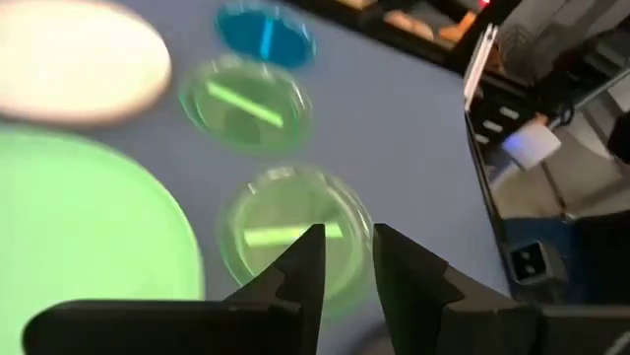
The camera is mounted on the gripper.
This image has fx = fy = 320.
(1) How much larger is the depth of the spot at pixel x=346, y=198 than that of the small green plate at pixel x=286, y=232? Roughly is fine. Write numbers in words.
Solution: five centimetres
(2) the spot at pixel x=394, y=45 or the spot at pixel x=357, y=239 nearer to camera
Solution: the spot at pixel x=357, y=239
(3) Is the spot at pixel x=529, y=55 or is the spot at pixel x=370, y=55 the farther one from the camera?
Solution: the spot at pixel x=529, y=55
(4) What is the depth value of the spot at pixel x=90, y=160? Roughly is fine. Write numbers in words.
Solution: twenty-six centimetres
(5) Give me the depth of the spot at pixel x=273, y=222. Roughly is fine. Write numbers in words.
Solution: thirty-one centimetres
